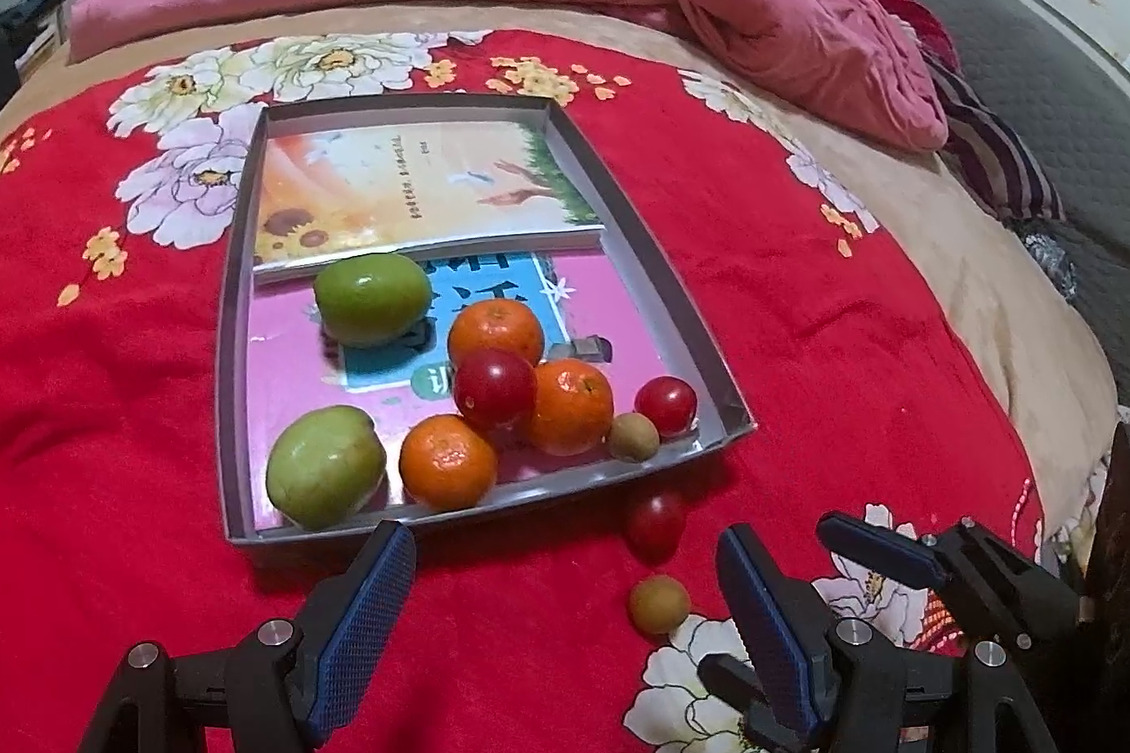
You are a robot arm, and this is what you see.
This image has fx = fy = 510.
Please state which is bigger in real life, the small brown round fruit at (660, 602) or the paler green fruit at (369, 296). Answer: paler green fruit
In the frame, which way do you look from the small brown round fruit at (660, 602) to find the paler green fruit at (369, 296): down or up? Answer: up
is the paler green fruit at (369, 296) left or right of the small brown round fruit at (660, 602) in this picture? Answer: left
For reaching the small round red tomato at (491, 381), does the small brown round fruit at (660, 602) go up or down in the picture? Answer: up
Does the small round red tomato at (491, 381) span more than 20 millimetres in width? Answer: Yes.
